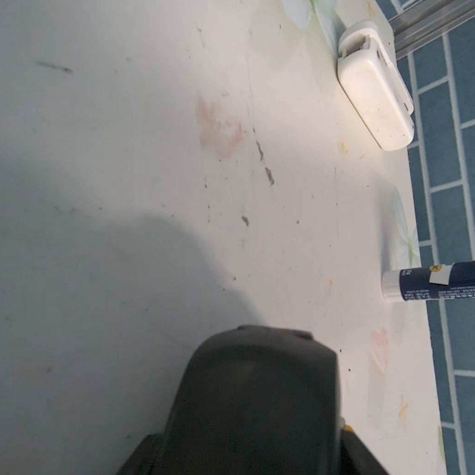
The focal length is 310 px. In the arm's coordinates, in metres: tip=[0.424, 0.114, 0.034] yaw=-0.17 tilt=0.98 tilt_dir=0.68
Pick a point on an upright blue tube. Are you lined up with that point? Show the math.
Upright blue tube: pixel (464, 281)
Going straight down, the gripper lands at: (197, 429)
Error right in the image ≈ 0.195 m
Error up in the image ≈ 0.069 m
Image right, in the arm's axes = (cos(yaw), sin(yaw)) = (cos(-0.17), sin(-0.17)) = (0.986, -0.169)
Image up, in the arm's axes = (-sin(yaw), cos(yaw)) = (0.169, 0.986)
Move = error right × image right + error up × image up = 0.195 × (0.986, -0.169) + 0.069 × (0.169, 0.986) = (0.204, 0.035) m
New position = tip + move = (0.424, 0.114) + (0.204, 0.035) = (0.628, 0.149) m
Distance to move = √(0.204² + 0.035²) = 0.207 m
Lined up (within 0.02 m)? 0.207 ≥ 0.02, so no
